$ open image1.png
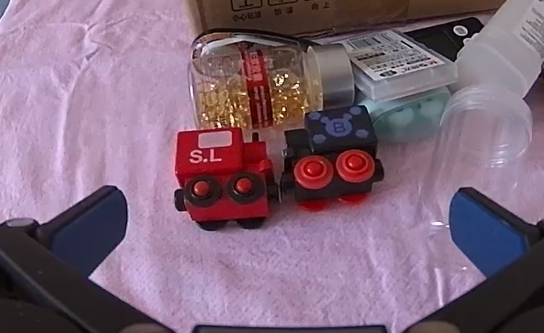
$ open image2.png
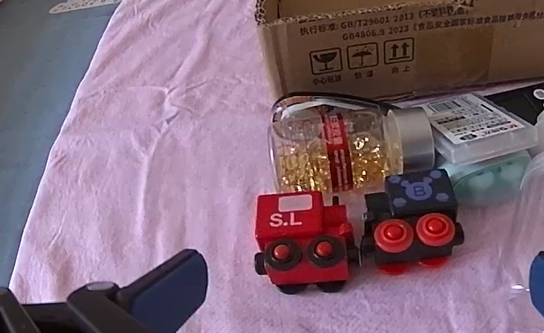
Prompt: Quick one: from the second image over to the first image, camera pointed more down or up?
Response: Down.

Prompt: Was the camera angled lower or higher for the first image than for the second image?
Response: Lower.

